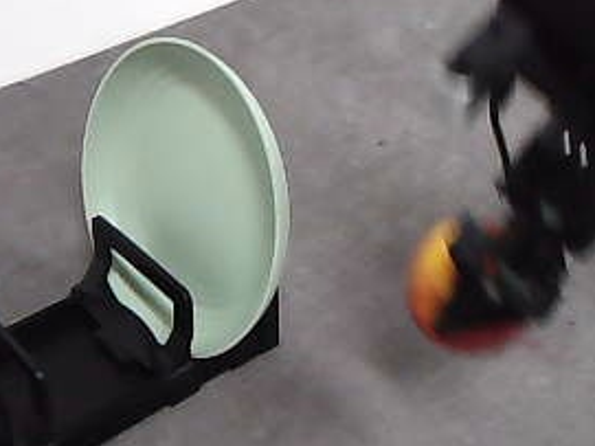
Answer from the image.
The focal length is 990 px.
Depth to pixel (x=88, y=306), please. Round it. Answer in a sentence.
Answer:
Its depth is about 0.68 meters.
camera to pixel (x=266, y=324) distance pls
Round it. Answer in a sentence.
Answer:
That's 0.66 meters.
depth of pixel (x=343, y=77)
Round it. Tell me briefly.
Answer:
Looks like 0.95 meters.
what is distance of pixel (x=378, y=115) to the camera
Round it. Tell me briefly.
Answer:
Somewhere near 0.90 meters.
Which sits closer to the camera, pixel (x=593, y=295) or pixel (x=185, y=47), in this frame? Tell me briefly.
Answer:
Pixel (x=185, y=47).
